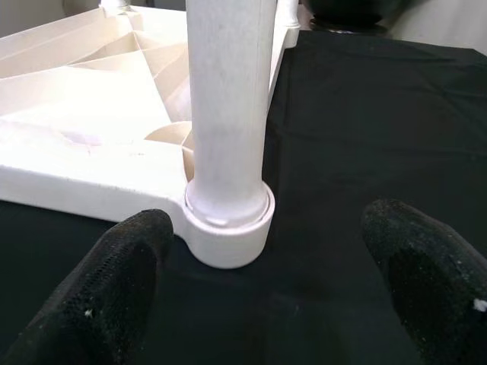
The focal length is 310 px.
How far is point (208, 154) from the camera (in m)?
0.155
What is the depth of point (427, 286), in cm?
7.0
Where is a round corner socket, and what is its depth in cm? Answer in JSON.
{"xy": [221, 247], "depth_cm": 18.2}
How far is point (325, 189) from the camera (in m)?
0.279
